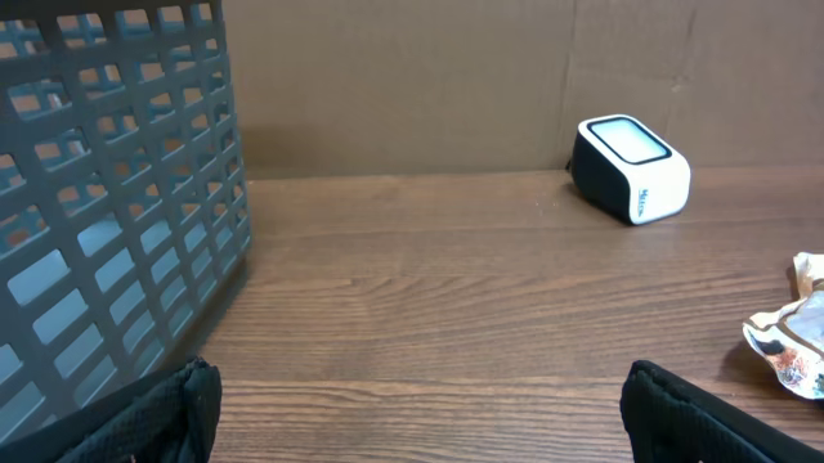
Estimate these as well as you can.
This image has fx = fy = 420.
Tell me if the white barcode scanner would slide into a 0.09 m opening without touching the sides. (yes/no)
No.
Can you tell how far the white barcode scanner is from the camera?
0.45 m.
